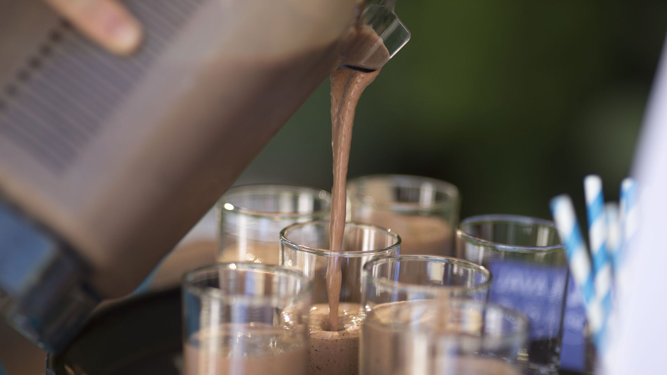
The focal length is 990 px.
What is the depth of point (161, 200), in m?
0.362
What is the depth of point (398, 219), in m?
0.564
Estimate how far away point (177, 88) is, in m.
0.356
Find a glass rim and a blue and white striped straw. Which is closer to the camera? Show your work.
Glass rim: pixel (477, 307), depth ≈ 37.4 cm
Blue and white striped straw: pixel (577, 257), depth ≈ 54.9 cm
Compare the depths: 37.4 < 54.9
Closer to the camera: glass rim
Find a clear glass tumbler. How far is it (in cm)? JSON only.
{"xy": [442, 339], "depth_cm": 35.8}
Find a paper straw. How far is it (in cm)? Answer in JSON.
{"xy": [598, 241], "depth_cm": 54.9}
